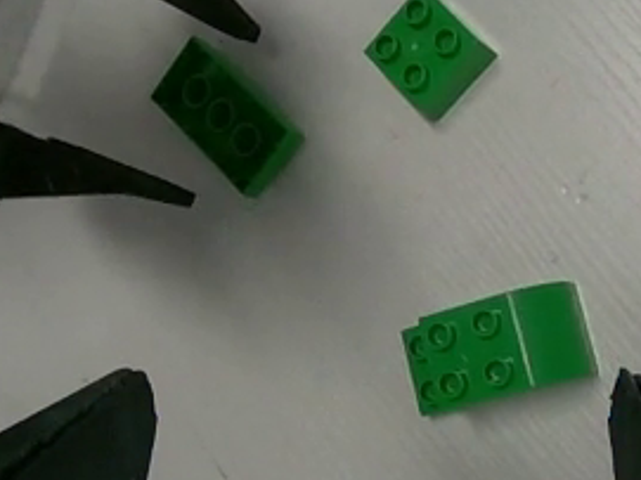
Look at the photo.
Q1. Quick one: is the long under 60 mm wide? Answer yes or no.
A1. Yes.

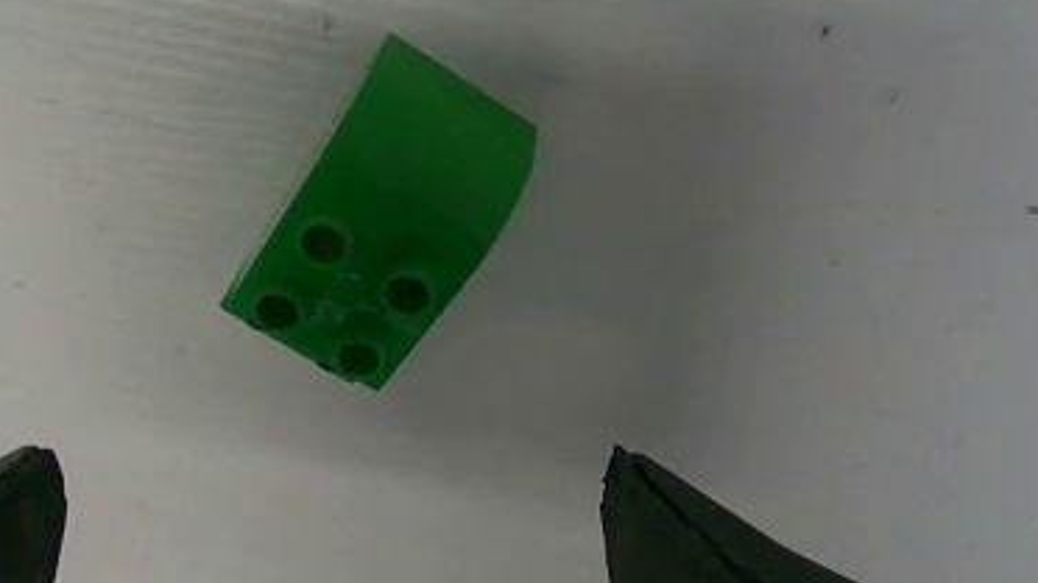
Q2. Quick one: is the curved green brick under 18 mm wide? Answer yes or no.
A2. No.

